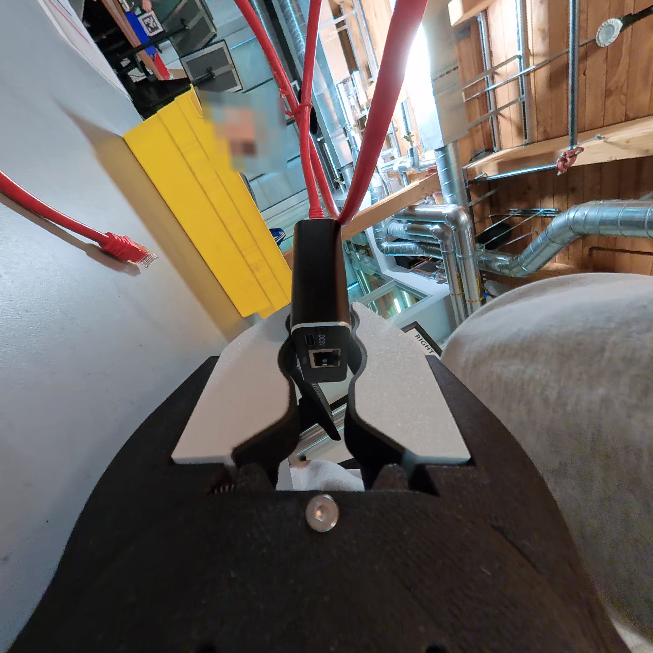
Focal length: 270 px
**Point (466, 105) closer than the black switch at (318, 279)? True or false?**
False

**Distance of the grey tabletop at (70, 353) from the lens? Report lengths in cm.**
Approximately 10.5 cm

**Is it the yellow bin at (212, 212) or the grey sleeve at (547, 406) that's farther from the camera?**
The yellow bin

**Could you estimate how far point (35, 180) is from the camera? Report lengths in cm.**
Approximately 13.9 cm

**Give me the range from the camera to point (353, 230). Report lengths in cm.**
Approximately 299.0 cm

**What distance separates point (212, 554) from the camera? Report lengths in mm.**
Approximately 45 mm

